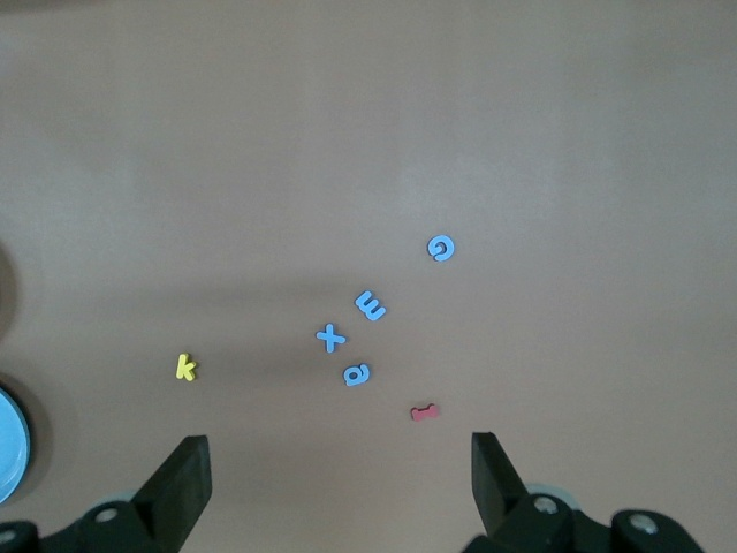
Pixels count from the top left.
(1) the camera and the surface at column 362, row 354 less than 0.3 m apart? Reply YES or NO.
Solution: NO.
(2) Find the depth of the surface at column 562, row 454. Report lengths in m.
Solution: 0.588 m.
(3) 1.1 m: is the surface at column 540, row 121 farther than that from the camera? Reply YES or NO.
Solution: NO.
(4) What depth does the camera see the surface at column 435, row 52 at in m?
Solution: 0.545 m.
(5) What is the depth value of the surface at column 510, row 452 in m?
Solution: 0.589 m.
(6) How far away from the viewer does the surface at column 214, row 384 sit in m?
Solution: 0.589 m.
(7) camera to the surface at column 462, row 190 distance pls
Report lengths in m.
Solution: 0.559 m.
